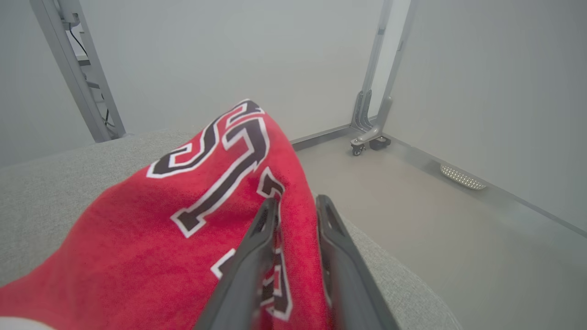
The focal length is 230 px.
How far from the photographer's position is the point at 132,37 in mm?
459

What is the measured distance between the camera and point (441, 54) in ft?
2.340

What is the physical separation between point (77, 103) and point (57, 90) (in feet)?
0.131

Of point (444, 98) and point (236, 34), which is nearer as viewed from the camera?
point (236, 34)

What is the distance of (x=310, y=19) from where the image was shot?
0.669 meters

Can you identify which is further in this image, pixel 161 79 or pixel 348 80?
pixel 348 80

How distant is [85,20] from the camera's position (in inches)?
15.91

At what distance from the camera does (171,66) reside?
52.8 centimetres

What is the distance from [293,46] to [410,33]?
1.392 ft

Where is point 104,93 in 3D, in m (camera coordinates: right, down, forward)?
(-0.411, -0.155, 0.485)

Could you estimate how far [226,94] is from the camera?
2.102 ft

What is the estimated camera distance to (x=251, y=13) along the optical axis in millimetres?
568

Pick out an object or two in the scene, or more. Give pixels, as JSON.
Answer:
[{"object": "lettered garment", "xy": [183, 216]}]

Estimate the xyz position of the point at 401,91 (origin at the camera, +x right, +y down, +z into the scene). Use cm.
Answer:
(41.9, -28.1, 87.2)

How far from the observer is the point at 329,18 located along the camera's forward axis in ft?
2.314

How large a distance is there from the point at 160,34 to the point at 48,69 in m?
0.220

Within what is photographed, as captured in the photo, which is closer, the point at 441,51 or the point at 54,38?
the point at 54,38

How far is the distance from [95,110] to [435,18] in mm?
974
